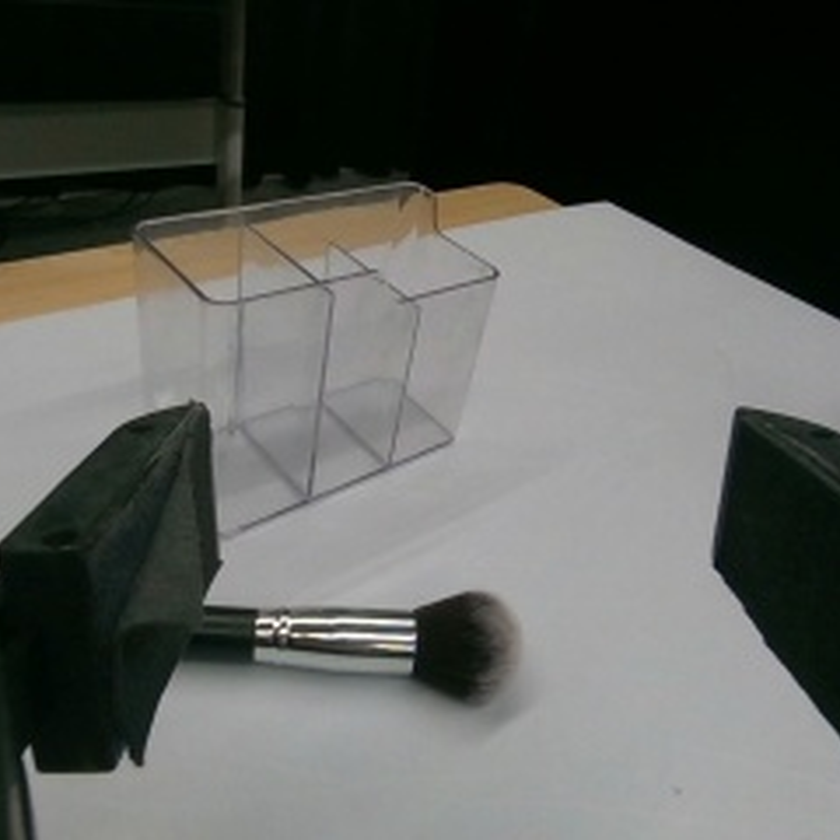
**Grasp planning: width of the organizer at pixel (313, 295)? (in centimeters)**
13.2

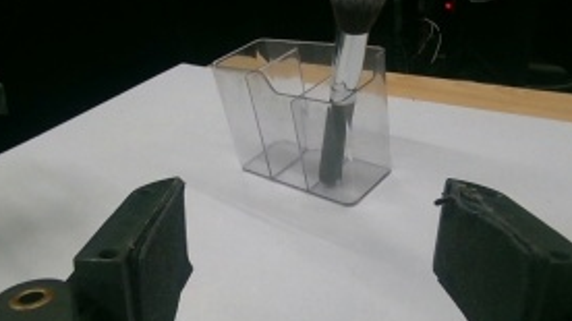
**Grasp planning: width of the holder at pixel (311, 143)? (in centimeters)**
13.1

